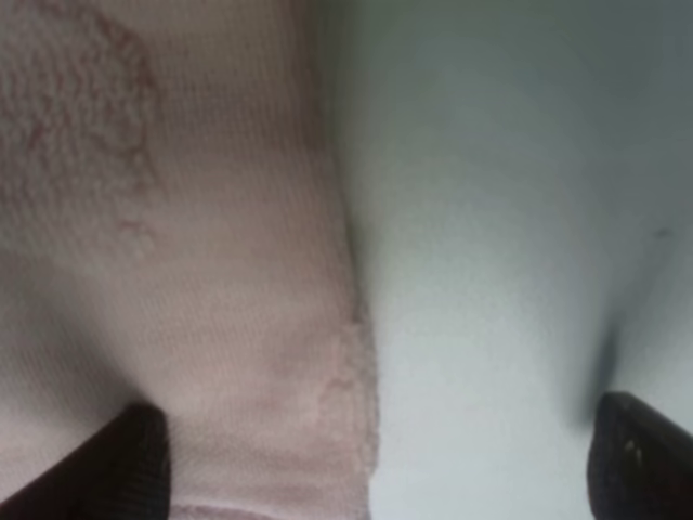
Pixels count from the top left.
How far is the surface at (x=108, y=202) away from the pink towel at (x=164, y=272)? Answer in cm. About 1.4 centimetres apart.
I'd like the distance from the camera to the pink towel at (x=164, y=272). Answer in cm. 10.5 centimetres.
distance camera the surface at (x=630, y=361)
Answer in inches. About 4.7 inches from the camera.
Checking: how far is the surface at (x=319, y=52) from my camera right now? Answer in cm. I'd say 9.0 centimetres.
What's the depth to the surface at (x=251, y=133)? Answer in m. Approximately 0.094 metres.
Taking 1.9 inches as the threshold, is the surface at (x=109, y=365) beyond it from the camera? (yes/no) Yes.
